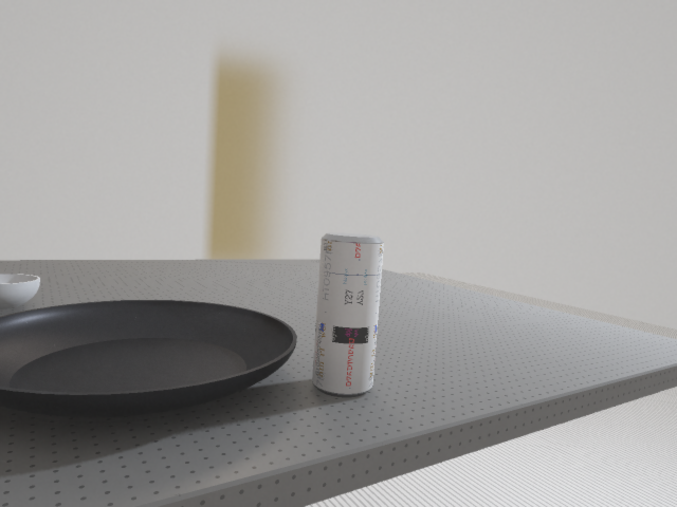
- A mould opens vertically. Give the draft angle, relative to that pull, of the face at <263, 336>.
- 53 deg
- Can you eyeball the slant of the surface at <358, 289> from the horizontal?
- 90 deg
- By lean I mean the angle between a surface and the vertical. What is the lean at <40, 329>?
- 52 deg
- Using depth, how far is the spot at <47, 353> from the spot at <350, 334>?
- 28.5 cm
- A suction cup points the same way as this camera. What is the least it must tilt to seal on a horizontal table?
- 84 deg
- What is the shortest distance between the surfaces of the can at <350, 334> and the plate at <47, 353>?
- 1.6 cm
